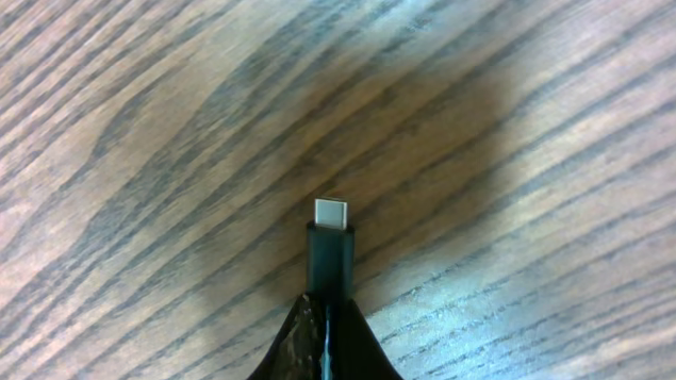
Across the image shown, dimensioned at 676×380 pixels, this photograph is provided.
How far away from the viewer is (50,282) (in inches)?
4.06

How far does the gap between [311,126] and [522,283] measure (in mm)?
67

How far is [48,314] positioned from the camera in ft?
0.349

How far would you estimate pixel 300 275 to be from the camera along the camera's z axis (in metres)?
0.094

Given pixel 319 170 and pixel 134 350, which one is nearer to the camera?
pixel 319 170

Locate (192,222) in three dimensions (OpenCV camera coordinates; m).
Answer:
(-0.039, 0.009, 0.093)

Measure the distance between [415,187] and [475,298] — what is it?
0.114ft

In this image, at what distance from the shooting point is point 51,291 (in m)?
0.104

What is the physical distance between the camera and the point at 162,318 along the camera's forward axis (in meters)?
0.103

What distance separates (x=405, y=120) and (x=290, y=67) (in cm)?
2.9

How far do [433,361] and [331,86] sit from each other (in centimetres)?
8.0

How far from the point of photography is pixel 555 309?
0.091 meters

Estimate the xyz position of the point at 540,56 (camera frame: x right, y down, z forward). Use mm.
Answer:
(44, -29, 74)

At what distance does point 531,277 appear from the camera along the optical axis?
0.291ft

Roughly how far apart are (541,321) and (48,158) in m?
0.140

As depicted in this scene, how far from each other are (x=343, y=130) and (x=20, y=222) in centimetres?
9.7

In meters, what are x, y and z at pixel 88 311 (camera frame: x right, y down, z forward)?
(-0.077, 0.037, 0.105)

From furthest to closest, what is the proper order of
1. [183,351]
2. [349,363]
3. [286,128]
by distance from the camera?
[183,351] > [286,128] > [349,363]

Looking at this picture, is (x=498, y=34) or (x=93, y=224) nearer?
(x=498, y=34)

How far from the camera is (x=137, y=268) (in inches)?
3.89

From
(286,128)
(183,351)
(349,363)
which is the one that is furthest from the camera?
(183,351)

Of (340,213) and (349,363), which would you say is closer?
(349,363)

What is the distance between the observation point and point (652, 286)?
0.284ft
